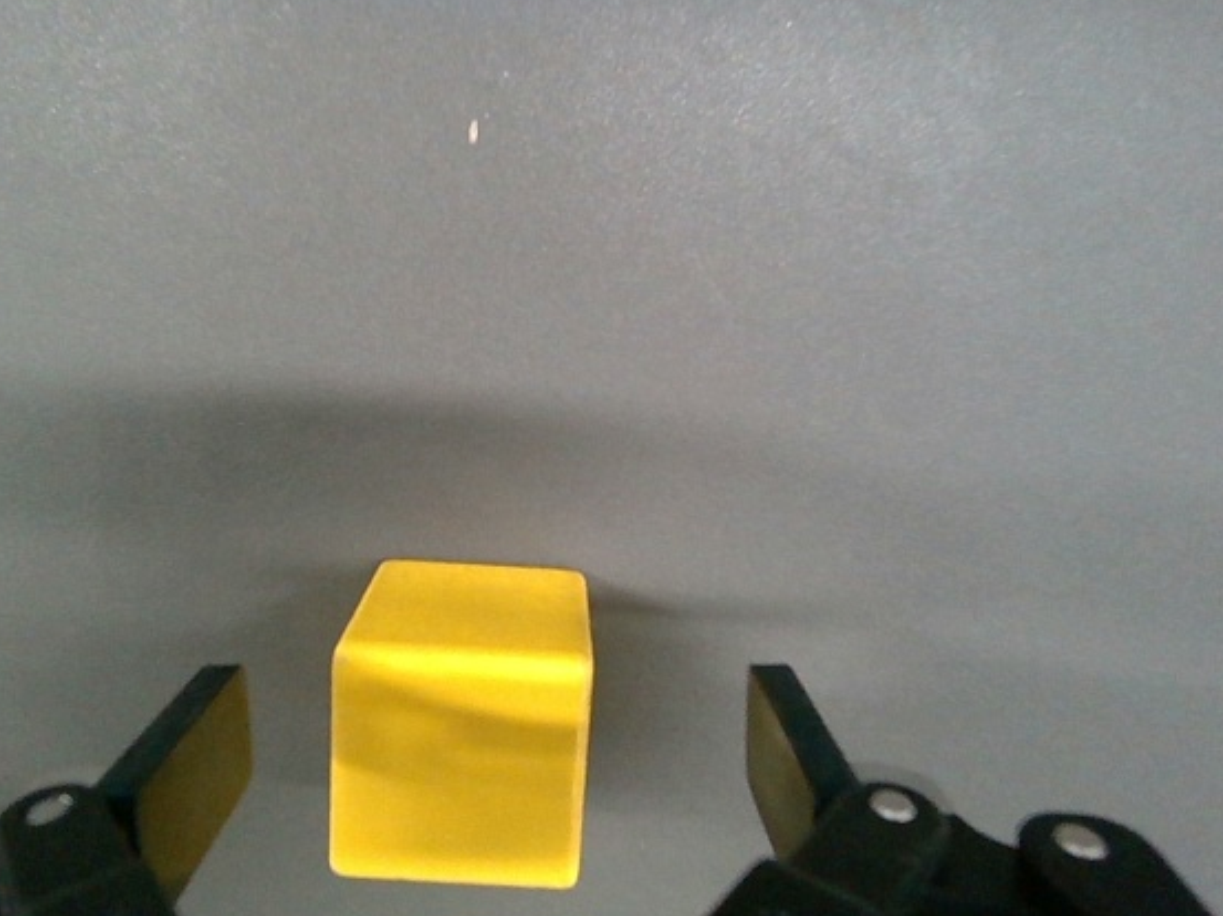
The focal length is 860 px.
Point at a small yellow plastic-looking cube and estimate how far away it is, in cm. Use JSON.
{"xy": [465, 664], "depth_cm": 16.3}
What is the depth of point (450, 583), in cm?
19.6
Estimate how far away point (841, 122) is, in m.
0.195
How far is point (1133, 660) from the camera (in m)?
0.213
